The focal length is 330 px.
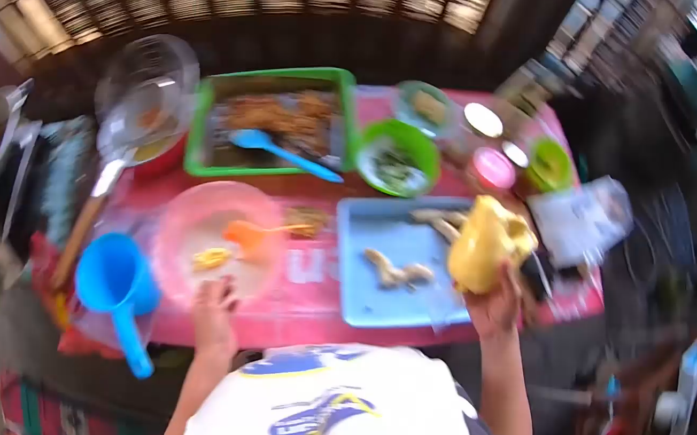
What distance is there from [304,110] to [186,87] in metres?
0.27

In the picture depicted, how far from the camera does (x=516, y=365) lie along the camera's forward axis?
1.118 feet

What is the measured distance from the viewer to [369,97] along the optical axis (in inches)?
28.20

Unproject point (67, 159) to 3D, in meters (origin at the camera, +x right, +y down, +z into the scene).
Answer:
(-0.735, -0.152, 0.623)

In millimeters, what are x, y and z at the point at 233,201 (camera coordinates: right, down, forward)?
(-203, -28, 555)

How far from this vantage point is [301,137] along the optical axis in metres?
0.67

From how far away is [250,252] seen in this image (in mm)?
564

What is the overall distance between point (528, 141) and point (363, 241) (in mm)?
507

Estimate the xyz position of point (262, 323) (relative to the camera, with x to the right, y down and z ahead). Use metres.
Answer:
(-0.147, 0.190, 0.546)

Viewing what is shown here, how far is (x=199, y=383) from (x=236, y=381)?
13.3 centimetres

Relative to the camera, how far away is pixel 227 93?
0.70 m

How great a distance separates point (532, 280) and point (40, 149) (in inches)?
47.16

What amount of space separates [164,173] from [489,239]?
24.86 inches

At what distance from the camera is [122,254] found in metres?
0.46

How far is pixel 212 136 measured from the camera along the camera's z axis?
0.67 m

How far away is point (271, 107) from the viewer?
70.6 centimetres

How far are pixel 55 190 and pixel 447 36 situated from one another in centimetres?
133.1

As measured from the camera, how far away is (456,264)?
380 millimetres
